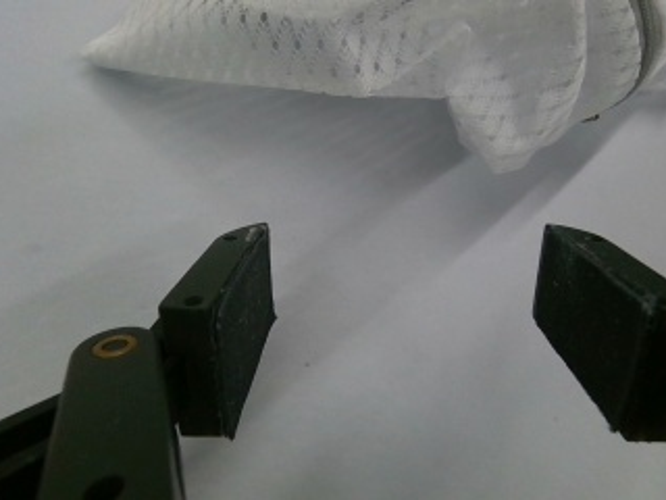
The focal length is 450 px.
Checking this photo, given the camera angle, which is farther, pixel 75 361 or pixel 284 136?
pixel 284 136

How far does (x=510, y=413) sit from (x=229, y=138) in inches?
5.23

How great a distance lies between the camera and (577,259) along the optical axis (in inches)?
3.28

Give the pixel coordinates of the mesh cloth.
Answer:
(460, 53)

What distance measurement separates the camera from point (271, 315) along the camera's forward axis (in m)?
0.106

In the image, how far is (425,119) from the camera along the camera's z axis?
0.185 meters

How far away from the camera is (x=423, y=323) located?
0.149m

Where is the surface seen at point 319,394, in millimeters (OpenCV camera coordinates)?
(-4, 42, 132)

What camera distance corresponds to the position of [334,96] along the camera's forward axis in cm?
17.8

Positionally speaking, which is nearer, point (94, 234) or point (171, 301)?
point (171, 301)

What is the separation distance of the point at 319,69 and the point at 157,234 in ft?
0.225

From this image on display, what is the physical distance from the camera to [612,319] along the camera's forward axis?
0.072m

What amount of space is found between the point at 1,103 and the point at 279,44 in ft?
0.307

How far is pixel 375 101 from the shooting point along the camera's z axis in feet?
0.599

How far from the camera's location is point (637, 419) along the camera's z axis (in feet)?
0.224

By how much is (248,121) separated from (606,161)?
0.165 m

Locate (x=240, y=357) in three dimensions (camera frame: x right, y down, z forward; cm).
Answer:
(-1.6, 1.9, 8.1)
